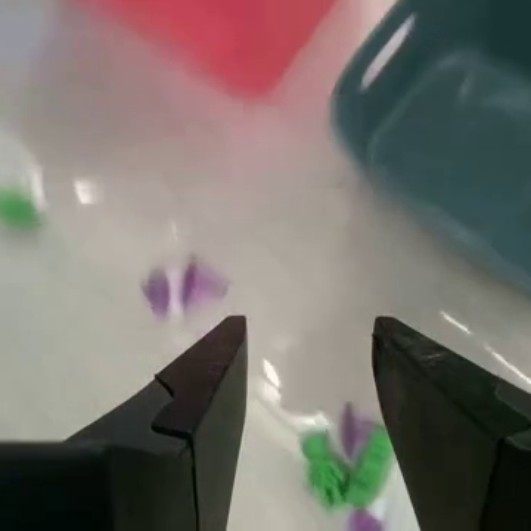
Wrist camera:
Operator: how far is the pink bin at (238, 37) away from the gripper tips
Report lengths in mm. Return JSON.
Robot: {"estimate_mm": 220}
